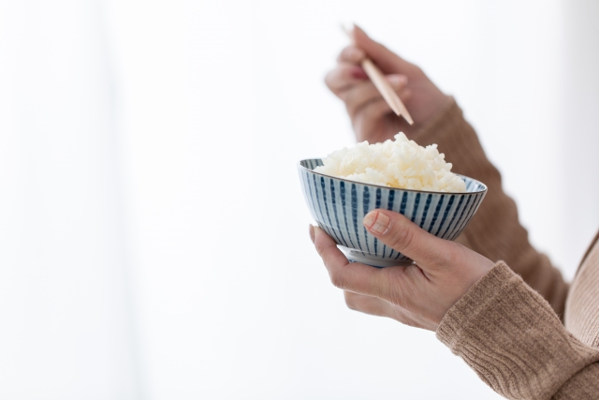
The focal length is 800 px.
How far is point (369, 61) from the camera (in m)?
0.68
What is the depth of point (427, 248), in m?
0.46
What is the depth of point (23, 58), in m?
0.79
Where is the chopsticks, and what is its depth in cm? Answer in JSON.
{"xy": [383, 85], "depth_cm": 64.1}
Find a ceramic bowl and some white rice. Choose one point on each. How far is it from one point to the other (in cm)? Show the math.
Ceramic bowl: at (367, 198), depth: about 45.9 cm
White rice: at (395, 166), depth: about 47.5 cm
Difference across the image: about 2.6 cm
Depth difference = 47.5 - 45.9 = 1.6 cm
Straight-line distance = sqrt(difference across the image^2 + depth difference^2) = sqrt(2.6^2 + 1.6^2) = 3.1 cm
